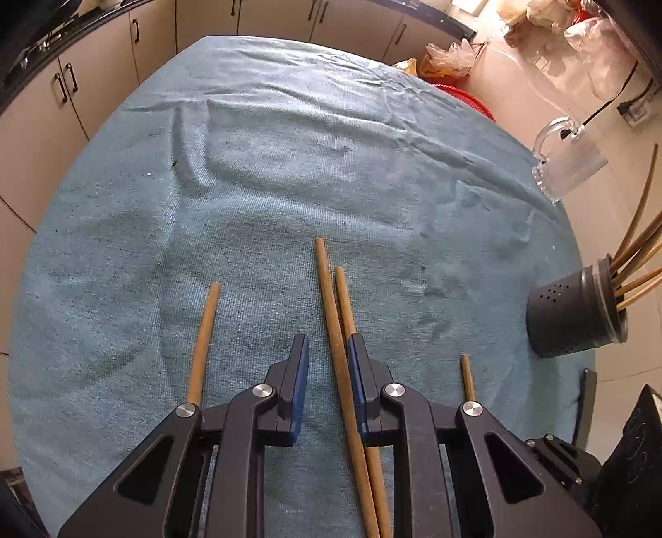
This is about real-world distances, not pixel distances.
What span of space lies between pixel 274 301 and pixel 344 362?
0.165 feet

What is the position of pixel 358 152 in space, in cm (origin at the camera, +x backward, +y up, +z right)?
(-19.3, 10.2, 2.5)

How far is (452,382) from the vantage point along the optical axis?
0.148 m

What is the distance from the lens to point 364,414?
7.3 cm

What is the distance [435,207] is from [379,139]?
81mm

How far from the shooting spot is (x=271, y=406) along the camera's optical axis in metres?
0.076

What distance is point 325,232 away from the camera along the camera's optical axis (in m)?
0.158

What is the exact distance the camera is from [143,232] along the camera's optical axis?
125 millimetres

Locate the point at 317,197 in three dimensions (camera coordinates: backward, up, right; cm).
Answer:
(-16.6, 5.3, -0.8)

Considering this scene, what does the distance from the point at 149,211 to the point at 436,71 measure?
116.5cm

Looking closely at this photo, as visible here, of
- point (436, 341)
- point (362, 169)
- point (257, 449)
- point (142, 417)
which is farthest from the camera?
point (362, 169)

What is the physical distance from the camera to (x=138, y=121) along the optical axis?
0.148 meters

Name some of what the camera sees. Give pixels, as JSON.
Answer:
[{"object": "clear glass mug", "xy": [567, 165]}]

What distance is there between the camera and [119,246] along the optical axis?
0.385 ft

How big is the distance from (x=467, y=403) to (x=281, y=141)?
0.656 feet

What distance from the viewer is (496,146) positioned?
293 mm

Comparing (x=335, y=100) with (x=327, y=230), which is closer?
(x=327, y=230)

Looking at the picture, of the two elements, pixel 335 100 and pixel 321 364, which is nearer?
pixel 321 364
